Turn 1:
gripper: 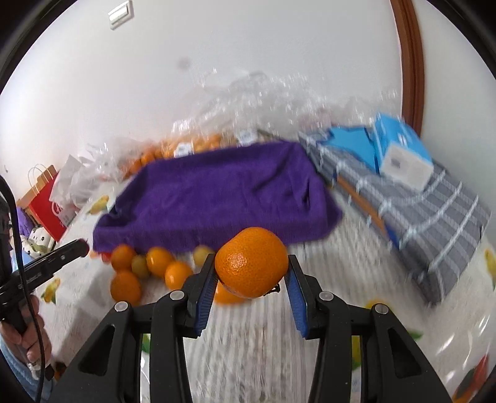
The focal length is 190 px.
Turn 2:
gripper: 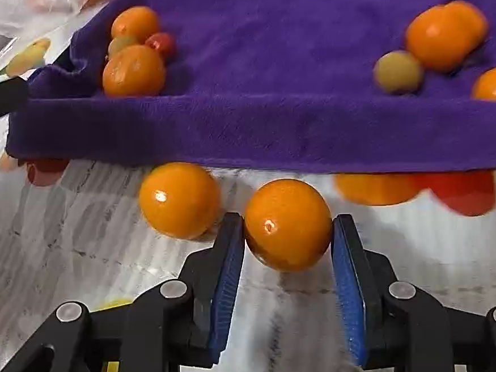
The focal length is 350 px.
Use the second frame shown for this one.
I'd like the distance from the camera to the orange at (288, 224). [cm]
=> It's 10.8 centimetres away.
